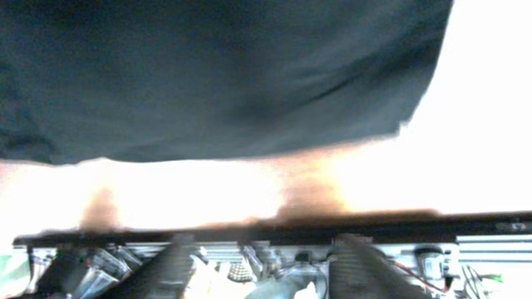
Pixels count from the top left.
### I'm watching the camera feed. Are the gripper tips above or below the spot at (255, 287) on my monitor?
above

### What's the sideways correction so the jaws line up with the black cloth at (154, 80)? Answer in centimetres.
8.3 cm to the left

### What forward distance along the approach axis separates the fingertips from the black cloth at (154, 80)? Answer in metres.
0.132 m

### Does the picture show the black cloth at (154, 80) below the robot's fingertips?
no

